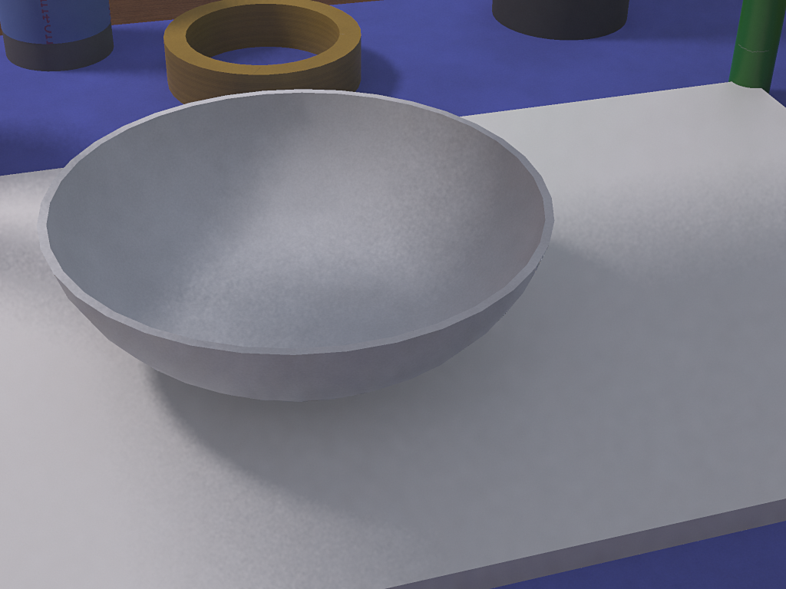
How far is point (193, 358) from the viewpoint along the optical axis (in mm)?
365

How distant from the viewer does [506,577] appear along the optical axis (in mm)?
366

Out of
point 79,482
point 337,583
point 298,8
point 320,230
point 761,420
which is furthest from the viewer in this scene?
point 298,8

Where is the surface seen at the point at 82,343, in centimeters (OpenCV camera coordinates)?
(-10.8, 1.7, 44.3)

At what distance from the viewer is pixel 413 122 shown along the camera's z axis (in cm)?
48.8

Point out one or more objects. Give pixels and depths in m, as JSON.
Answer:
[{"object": "bowl", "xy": [296, 240], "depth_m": 0.490}]

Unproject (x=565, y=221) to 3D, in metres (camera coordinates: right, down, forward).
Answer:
(0.070, -0.030, 0.515)

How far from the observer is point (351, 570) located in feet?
1.173

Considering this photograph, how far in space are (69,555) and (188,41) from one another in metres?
0.341

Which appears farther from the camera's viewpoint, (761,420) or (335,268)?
(335,268)

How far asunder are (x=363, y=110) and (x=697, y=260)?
14.2 cm

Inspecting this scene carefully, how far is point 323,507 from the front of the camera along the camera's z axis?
37.8 cm

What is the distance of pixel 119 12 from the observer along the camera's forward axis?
225.8cm

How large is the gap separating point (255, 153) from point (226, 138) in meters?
0.013

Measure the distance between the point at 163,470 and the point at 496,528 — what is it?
103 millimetres

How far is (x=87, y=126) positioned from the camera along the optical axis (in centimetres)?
59.7

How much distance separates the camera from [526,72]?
2.147ft

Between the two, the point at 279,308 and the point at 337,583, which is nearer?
the point at 337,583
